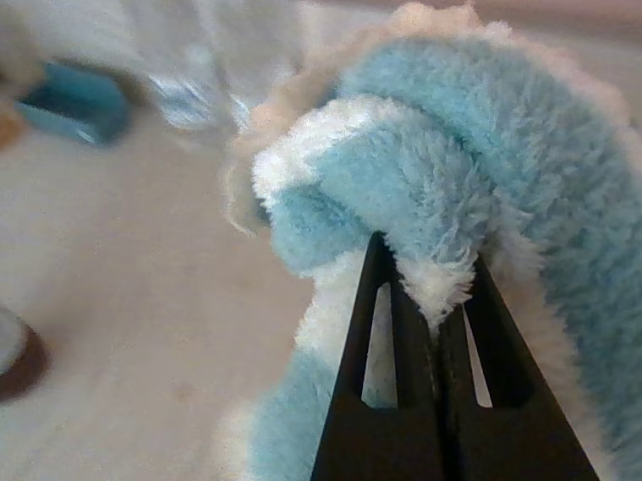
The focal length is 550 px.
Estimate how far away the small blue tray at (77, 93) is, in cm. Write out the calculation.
True size: about 7.4 cm
Edges: (66, 136), (84, 69)
Size in the image = sqrt((84 - 66)^2 + (136 - 69)^2) = 69 px
Distance from the camera = focal length * true size / size in the image = 550 * 7.4 / 69 = 59.0 cm
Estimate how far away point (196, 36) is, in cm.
47.1
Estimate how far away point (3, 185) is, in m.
0.538
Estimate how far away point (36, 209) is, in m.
0.516
